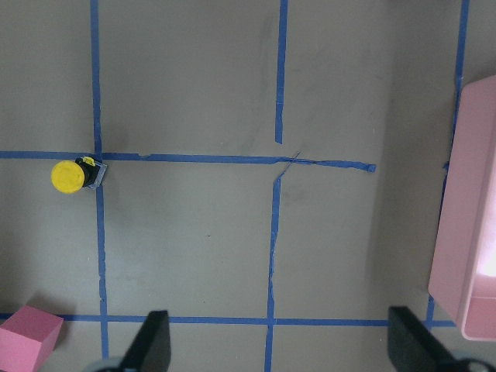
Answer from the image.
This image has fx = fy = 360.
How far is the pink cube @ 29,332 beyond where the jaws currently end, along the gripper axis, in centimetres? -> 28.6 centimetres
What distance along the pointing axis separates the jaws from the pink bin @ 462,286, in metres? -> 0.266 metres
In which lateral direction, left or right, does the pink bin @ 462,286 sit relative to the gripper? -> Right
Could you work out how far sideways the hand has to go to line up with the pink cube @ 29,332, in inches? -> Left: 11.8 inches
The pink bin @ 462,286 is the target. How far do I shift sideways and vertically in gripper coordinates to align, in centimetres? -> Right: 24.2 centimetres, down: 9.0 centimetres
